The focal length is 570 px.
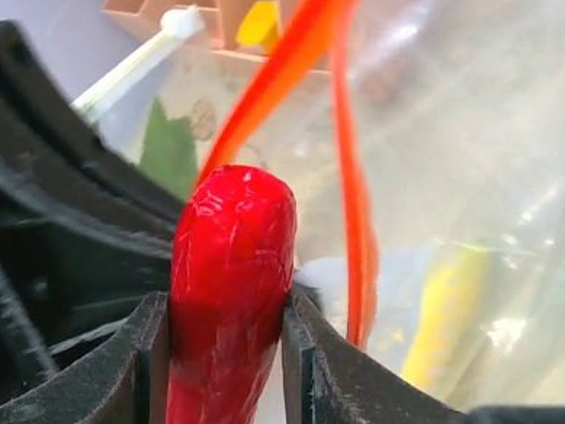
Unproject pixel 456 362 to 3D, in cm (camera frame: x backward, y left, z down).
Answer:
(-33.1, -9.9, 8.6)

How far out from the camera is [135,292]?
6.08 inches

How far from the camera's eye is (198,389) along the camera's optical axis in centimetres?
13.5

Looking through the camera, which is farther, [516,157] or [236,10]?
[236,10]

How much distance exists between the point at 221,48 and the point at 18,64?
39.8cm

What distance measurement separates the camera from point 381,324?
0.367 metres

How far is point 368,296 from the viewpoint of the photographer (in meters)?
0.178

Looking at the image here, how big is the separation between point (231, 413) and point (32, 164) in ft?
0.250

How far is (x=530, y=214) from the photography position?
0.342 meters

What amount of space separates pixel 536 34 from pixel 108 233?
0.346m

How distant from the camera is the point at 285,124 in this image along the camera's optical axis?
491 millimetres

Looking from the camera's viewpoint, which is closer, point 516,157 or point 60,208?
point 60,208

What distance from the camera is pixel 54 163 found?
5.31 inches

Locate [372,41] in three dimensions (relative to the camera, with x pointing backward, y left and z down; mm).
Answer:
(-407, -61, -117)

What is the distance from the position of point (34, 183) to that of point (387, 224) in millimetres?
298

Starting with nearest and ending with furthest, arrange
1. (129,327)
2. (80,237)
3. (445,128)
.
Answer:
(129,327)
(80,237)
(445,128)

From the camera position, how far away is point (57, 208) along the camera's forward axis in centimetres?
12.9

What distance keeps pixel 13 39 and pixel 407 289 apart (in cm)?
28.5

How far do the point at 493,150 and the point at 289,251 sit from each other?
10.88 inches

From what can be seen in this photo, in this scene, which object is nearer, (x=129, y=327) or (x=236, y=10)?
(x=129, y=327)

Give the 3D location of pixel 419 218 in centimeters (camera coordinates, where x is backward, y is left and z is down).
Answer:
(-38.3, -8.8, 0.5)

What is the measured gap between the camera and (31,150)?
12.9 cm

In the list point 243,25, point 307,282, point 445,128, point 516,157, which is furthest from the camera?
point 243,25
